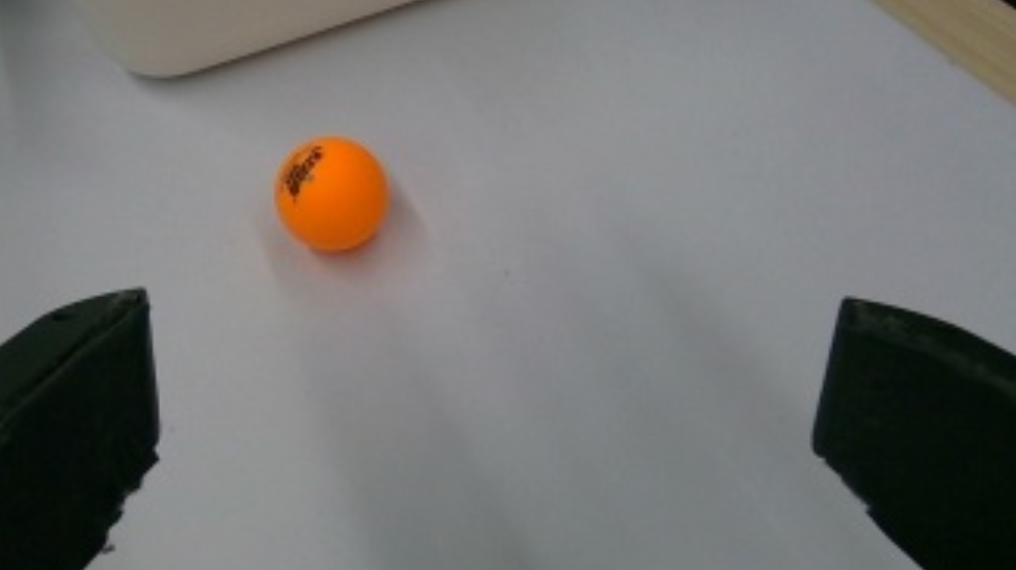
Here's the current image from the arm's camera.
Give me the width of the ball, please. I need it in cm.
Close to 3.8 cm.
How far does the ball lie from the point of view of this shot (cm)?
It's roughly 22.8 cm from the lens.
